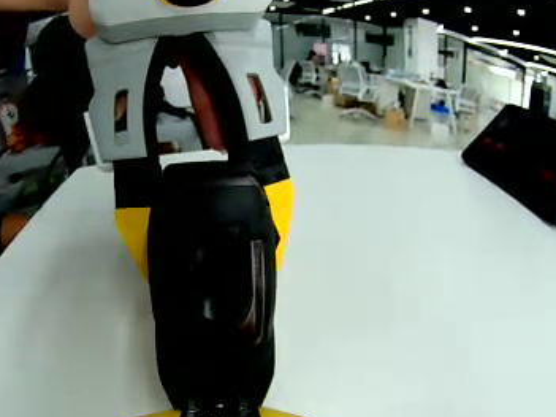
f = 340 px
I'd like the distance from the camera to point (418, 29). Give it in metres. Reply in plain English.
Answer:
Seen from the camera, point (418, 29) lies at a depth of 4.456 metres.
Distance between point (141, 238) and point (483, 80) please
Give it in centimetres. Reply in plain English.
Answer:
distance from point (141, 238) to point (483, 80) is roughly 588.1 centimetres
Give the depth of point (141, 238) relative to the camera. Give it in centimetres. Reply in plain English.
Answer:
The estimated depth of point (141, 238) from the camera is 14.0 centimetres.
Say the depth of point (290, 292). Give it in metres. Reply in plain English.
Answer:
Looking through the camera, point (290, 292) is about 0.193 metres away.
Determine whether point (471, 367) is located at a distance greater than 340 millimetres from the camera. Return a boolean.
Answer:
False
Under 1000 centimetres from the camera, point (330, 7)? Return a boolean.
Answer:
True
